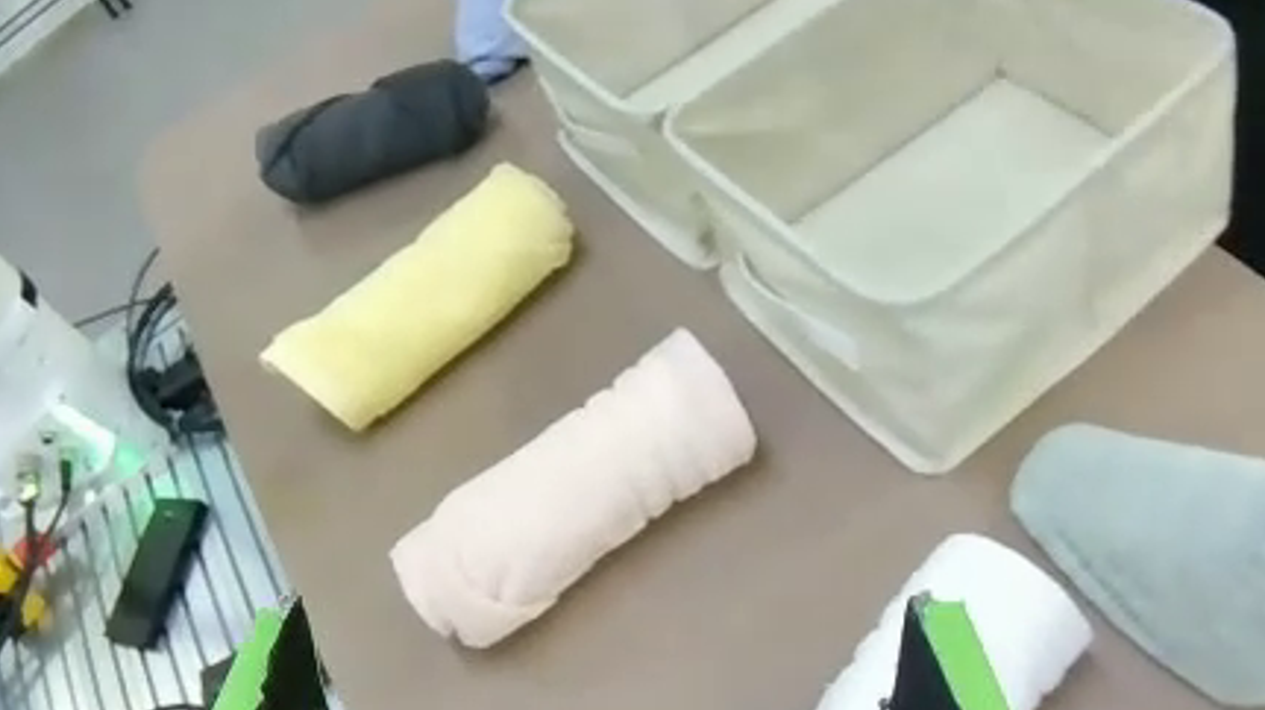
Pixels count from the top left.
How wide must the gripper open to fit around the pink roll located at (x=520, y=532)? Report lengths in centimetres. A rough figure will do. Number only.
7
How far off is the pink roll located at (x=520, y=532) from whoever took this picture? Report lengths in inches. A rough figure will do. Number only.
22
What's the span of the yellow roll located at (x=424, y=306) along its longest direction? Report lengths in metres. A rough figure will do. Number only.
0.22
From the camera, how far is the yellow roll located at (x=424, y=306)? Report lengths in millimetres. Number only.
711
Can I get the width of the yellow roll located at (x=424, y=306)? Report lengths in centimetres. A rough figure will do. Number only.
8
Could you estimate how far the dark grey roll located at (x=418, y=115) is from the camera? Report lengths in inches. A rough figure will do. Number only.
34
